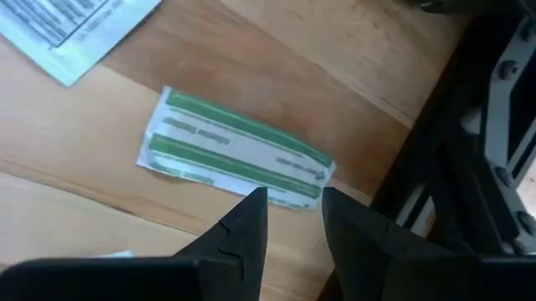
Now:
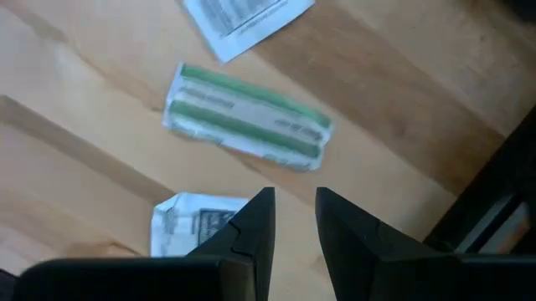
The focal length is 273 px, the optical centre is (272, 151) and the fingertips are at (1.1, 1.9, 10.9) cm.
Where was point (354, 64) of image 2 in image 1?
[238, 65]
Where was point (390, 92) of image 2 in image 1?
[285, 94]
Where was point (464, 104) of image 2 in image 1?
[366, 97]
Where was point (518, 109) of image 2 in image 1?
[417, 97]
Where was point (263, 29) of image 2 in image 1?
[113, 30]
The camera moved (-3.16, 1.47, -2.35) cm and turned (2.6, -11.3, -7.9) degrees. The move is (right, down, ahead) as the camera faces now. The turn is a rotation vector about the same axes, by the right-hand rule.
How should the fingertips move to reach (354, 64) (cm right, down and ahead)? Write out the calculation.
In image 1: (238, 65)
Lens distortion: small
Without the rotation = (238, 65) rotated by (-2.6, 11.3, 7.9) degrees = (303, 78)
Disparity in x = 303 - 354 = -51 px
Pixels from centre = 303 - 272 = 31 px
Depth = (focal length * move right - pixels from centre * move ahead) / disparity = (273 * (-3.16) - 31 * (-2.35)) / (-51) = (-862.68 - (-72.85)) / (-51) = -789.83 / (-51) = 15.5 cm
Right of the camera = (x - centre x) * depth / focal length = (354 - 272) * 15.5 / 273 = 4.7 cm
Down from the camera = (y - centre y) * depth / focal length = (64 - 151) * 15.5 / 273 = -4.9 cm
From the fingertips = (right, down, depth) - fingertips = (4.7, -4.9, 15.5) - (1.1, 1.9, 10.9) = (3.6, -6.8, 4.6) cm
Between the fingers? no
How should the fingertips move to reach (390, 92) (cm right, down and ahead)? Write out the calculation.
In image 1: (285, 94)
Lens distortion: small
Without the rotation = (285, 94) rotated by (-2.6, 11.3, 7.9) degrees = (347, 111)
Disparity in x = 347 - 390 = -43 px
Pixels from centre = 347 - 272 = 75 px
Depth = (focal length * move right - pixels from centre * move ahead) / disparity = (273 * (-3.16) - 75 * (-2.35)) / (-43) = (-862.68 - (-176.25)) / (-43) = -686.43 / (-43) = 16.0 cm
Right of the camera = (x - centre x) * depth / focal length = (390 - 272) * 16.0 / 273 = 6.9 cm
Down from the camera = (y - centre y) * depth / focal length = (92 - 151) * 16.0 / 273 = -3.5 cm
From the fingertips = (right, down, depth) - fingertips = (6.9, -3.5, 16.0) - (1.1, 1.9, 10.9) = (5.8, -5.4, 5.1) cm
Between the fingers? no
